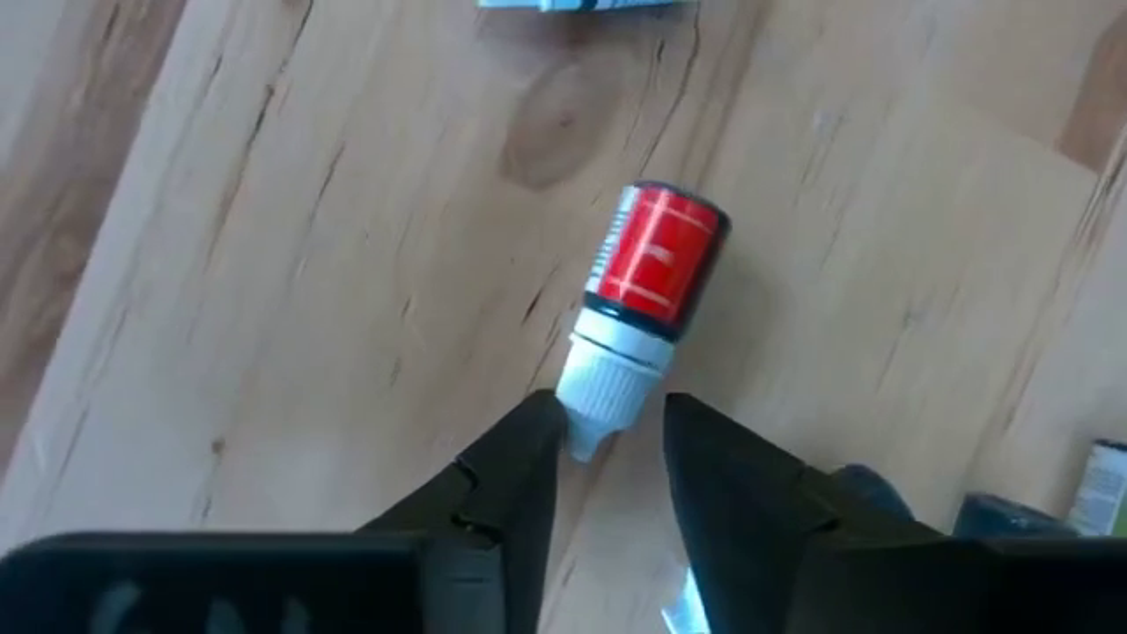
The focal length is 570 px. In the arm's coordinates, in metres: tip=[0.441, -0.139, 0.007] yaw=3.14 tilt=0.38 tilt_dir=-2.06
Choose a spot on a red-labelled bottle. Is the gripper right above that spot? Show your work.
Red-labelled bottle: pixel (650, 280)
Spot straight below the gripper: (620, 421)
Gap right in the picture ≈ -0.004 m
Gap up in the picture ≈ 0.025 m
Picture right, in the arm's axes = (cos(yaw), sin(yaw)) = (cos(3.14), sin(3.14)) = (-1.000, 0.002)
Picture up, in the arm's axes = (-sin(yaw), cos(yaw)) = (-0.002, -1.000)
Move = gap right × picture right + gap up × picture up = -0.004 × (-1.000, 0.002) + 0.025 × (-0.002, -1.000) = (0.004, -0.025) m
Target = tip + move = (0.441, -0.139) + (0.004, -0.025) = (0.445, -0.164) m
Distance to move = √(0.004² + (-0.025)²) = 0.025 m
Lined up (within 0.02 m)? 0.025 ≥ 0.02, so no
